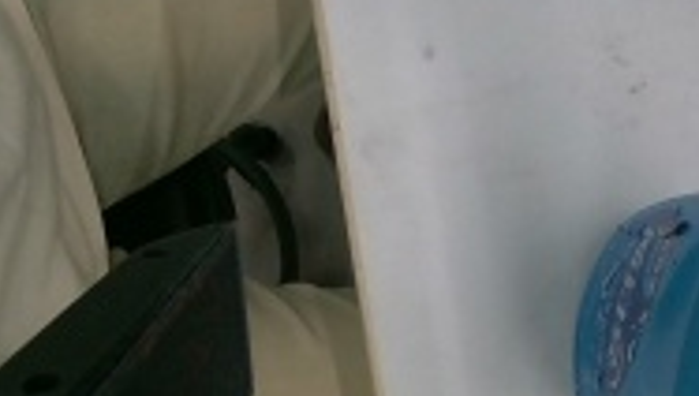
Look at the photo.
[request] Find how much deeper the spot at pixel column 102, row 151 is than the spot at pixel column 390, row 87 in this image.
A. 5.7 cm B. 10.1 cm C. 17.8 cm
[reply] C
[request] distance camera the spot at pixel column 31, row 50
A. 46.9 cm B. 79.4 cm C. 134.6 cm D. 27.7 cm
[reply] A
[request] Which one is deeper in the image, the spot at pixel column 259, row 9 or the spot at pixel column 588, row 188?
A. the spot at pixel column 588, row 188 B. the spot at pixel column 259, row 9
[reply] B
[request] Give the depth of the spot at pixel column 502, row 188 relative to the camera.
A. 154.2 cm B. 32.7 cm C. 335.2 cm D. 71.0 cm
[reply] B
